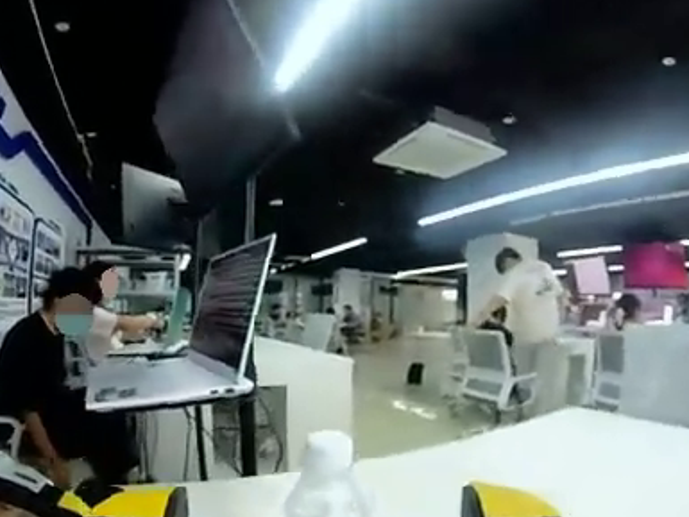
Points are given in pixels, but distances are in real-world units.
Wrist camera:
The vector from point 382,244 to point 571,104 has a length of 3.593 metres.
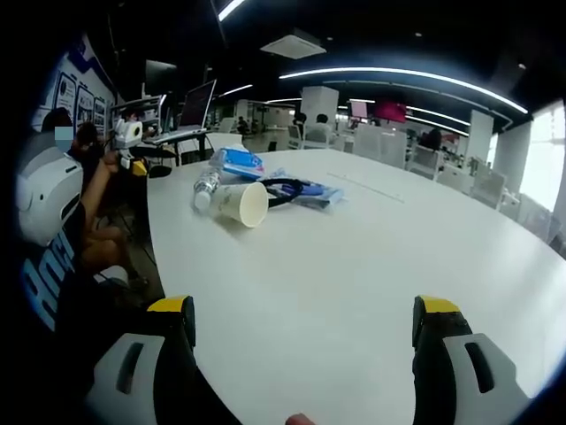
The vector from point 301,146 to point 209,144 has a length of 1.901 metres.
